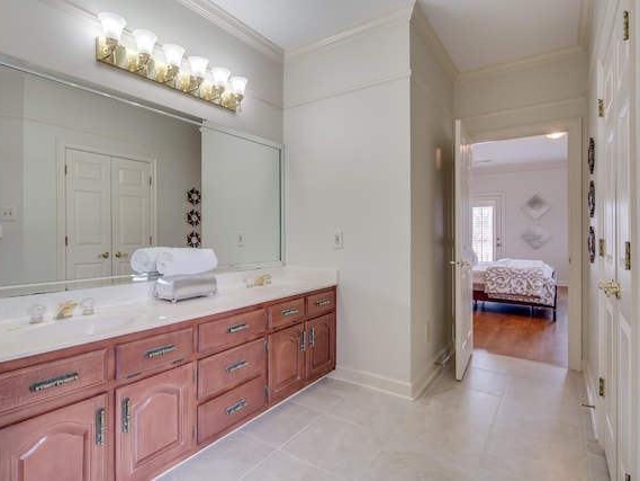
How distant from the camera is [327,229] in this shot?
2799 mm

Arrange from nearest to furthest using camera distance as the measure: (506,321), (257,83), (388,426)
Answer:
(388,426)
(257,83)
(506,321)

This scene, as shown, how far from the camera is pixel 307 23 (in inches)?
100

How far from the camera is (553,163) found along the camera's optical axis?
7.40m

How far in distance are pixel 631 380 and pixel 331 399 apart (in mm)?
1743

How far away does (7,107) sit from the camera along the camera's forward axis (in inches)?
60.6

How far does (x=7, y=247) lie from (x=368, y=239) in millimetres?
2064

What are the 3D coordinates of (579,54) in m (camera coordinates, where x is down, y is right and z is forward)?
(-1.53, 2.14, 2.88)

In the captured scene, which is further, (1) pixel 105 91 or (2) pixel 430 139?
(2) pixel 430 139

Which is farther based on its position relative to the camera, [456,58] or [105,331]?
[456,58]

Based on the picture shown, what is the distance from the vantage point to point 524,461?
178 centimetres

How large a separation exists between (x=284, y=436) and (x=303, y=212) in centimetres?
166

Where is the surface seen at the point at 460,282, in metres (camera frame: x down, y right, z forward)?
(0.33, 1.12, 2.77)

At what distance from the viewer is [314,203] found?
9.43 ft

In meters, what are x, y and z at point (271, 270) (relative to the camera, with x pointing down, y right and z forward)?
(0.25, -0.40, 2.89)

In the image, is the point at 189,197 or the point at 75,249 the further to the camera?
the point at 189,197

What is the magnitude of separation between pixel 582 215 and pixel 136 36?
350cm

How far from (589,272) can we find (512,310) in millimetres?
2691

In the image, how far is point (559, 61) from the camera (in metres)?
2.96

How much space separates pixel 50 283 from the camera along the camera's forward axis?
1668mm

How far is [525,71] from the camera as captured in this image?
3098 mm

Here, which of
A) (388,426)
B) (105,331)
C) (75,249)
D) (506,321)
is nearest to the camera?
(105,331)

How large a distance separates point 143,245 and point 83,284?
366mm
